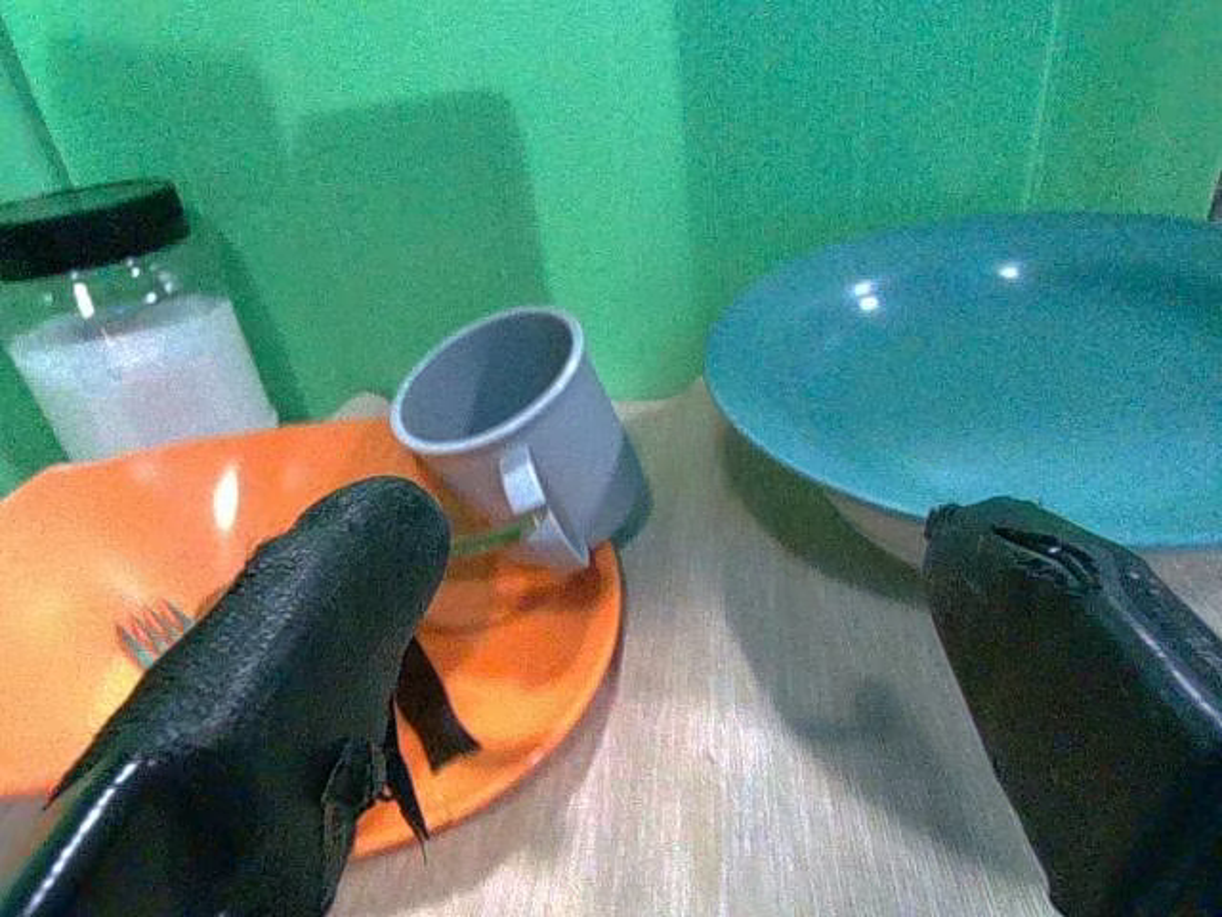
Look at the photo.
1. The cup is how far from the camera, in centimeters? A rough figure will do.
roughly 27 centimeters
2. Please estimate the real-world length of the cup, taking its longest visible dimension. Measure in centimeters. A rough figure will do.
roughly 10 centimeters
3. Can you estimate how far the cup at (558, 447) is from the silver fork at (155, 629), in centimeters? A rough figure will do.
roughly 17 centimeters
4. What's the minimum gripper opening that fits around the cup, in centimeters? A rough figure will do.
roughly 6 centimeters
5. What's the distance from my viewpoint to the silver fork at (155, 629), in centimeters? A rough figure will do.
roughly 30 centimeters
